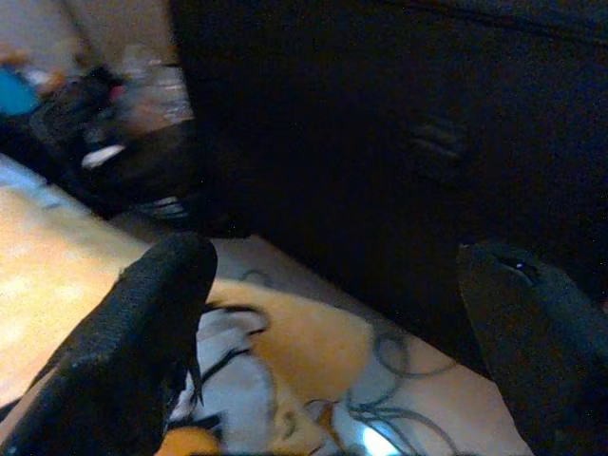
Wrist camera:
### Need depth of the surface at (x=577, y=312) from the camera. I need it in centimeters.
6.8

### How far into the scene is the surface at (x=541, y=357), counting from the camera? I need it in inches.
2.7

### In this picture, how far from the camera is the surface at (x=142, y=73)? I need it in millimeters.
1013

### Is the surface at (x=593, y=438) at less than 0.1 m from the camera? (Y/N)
Y

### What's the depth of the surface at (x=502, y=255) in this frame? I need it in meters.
0.086

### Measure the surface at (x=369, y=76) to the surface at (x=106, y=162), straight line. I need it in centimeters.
81.6

